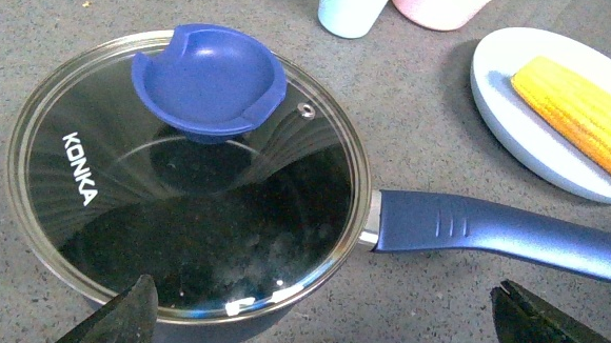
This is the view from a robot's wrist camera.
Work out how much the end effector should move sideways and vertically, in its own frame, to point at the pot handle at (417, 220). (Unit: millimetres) 62 millimetres right / 48 millimetres down
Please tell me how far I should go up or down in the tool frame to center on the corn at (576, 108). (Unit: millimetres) 42 millimetres down
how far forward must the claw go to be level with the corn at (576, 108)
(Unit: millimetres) approximately 287 millimetres
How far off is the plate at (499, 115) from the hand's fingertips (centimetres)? approximately 37.0 centimetres
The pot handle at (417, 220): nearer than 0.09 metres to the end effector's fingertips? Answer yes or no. no
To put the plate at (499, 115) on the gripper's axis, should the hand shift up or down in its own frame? down
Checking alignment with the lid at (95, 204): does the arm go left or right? left
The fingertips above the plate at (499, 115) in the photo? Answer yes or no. no
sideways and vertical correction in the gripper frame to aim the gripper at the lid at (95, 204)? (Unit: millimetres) 91 millimetres left / 22 millimetres down
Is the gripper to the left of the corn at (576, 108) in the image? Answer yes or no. yes
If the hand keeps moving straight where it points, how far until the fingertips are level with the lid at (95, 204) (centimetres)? approximately 8.2 centimetres
